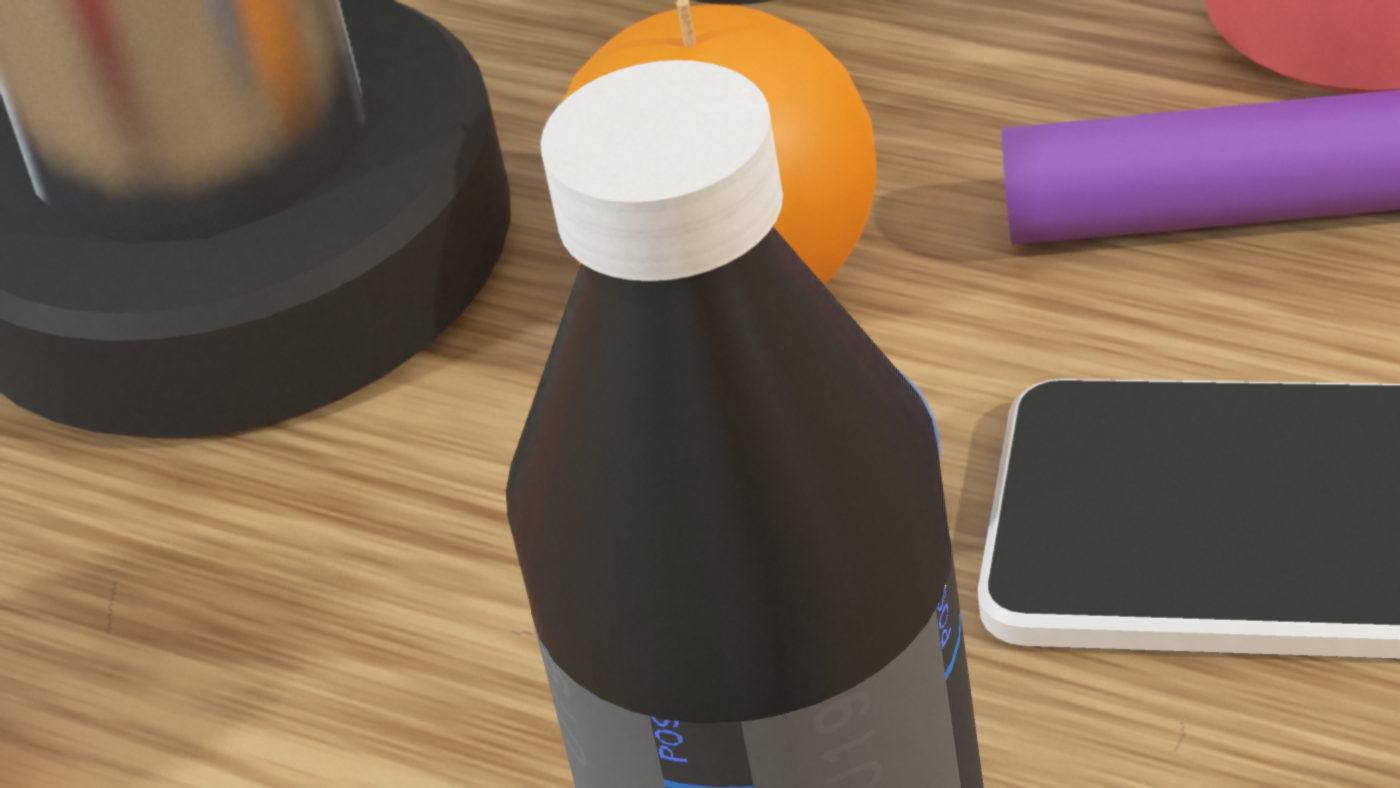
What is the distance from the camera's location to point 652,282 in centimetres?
43.2

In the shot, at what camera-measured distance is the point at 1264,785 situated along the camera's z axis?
0.593 meters

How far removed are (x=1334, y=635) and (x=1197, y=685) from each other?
2.7cm

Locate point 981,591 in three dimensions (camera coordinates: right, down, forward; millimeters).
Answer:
(53, 37, 629)

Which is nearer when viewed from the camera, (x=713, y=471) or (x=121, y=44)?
(x=713, y=471)

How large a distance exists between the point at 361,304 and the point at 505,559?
6.7cm

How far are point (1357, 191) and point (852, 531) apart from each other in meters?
0.276

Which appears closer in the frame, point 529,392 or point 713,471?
point 713,471

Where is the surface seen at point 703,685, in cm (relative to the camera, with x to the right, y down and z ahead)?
(0.0, 4.0, 45.6)

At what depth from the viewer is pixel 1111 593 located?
24.50 inches

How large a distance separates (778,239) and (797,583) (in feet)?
0.152

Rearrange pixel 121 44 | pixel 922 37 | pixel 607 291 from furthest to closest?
pixel 922 37 > pixel 121 44 > pixel 607 291

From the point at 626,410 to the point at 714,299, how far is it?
2.0 cm

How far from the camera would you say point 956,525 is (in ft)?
2.146

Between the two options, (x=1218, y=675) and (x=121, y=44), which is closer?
(x=1218, y=675)

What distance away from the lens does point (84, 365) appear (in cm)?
69.4

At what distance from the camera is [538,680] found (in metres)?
0.639

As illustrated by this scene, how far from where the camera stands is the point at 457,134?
0.716 m

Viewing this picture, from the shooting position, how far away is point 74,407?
0.705 meters

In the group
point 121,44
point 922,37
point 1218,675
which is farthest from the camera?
point 922,37

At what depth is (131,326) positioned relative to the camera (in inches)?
27.01

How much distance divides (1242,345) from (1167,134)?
1.91 inches

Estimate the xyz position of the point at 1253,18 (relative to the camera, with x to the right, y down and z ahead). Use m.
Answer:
(0.122, -0.083, 0.735)
